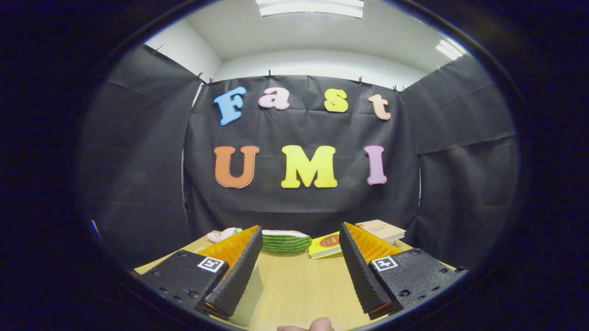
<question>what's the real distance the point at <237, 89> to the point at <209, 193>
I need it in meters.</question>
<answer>~0.924 meters</answer>
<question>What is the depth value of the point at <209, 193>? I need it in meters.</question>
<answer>~0.837 meters</answer>
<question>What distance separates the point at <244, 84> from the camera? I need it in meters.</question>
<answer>~0.955 meters</answer>
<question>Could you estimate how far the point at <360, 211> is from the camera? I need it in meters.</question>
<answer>~0.871 meters</answer>
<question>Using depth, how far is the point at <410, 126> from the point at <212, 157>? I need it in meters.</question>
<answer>~1.509 meters</answer>
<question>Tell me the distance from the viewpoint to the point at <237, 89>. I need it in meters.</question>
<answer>~0.946 meters</answer>
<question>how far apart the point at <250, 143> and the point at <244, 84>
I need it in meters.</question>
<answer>~0.605 meters</answer>
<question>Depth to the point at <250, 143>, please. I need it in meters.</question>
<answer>~0.903 meters</answer>
